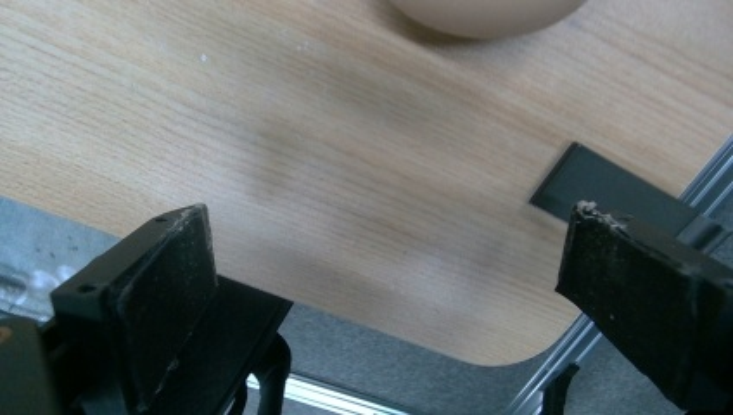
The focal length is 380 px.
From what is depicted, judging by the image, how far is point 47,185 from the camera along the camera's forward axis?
11.4cm

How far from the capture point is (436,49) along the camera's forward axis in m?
0.094

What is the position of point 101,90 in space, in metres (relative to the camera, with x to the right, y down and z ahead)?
(-0.072, -0.032, 0.102)

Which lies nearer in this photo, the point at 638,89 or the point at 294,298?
the point at 638,89

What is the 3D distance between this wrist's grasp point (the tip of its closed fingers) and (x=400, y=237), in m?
0.004

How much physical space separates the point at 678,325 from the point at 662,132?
2.44 inches

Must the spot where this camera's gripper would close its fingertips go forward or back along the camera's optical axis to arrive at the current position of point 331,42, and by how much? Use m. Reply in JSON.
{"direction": "back", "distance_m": 0.018}

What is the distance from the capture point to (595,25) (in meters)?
0.090

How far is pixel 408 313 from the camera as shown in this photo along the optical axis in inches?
4.98

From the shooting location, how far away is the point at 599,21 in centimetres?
9.0

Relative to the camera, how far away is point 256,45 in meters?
0.096

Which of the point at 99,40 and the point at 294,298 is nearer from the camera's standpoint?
the point at 99,40

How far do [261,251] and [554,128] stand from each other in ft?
0.304

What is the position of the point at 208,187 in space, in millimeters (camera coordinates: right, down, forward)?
(-47, -6, 112)

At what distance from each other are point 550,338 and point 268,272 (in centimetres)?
9.8

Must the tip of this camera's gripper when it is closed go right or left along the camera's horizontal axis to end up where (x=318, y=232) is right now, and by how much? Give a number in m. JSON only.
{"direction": "left", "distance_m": 0.023}

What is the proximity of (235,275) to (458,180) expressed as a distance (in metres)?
0.078

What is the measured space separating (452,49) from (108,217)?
114mm

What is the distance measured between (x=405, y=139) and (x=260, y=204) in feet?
0.156

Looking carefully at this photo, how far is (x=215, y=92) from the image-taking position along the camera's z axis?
0.101 metres

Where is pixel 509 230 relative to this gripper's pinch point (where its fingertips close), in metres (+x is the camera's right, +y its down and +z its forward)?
(0.034, -0.002, 0.000)

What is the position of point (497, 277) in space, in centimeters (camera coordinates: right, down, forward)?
(4.2, 2.2, 11.9)

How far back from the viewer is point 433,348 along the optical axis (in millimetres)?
132

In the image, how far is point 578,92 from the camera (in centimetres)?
9.6
